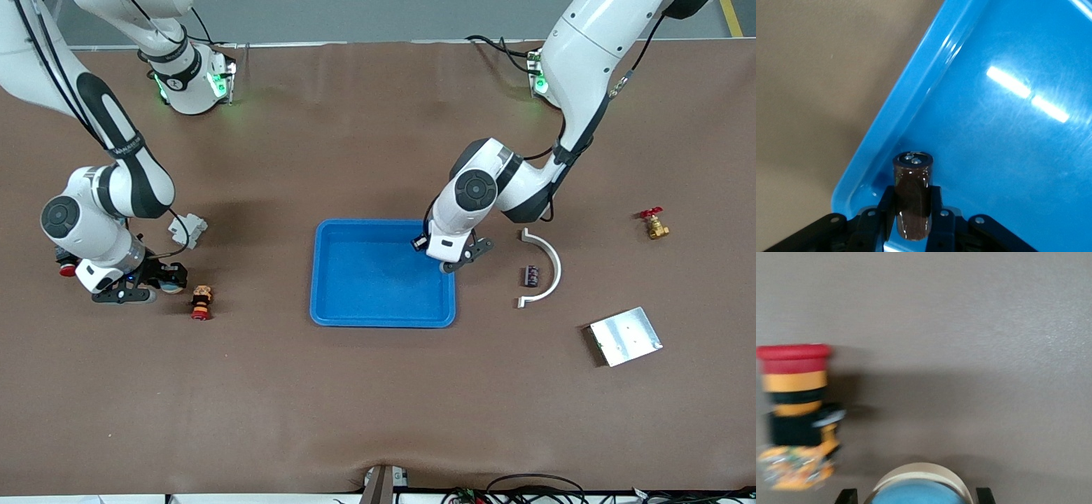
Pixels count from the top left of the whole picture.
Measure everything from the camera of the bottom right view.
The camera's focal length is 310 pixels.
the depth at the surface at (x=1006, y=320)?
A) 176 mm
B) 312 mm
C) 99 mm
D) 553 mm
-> A
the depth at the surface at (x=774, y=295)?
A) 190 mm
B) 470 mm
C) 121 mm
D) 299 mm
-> A
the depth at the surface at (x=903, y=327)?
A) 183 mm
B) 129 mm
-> A
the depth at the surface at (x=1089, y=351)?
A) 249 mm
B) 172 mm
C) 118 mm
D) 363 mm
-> B
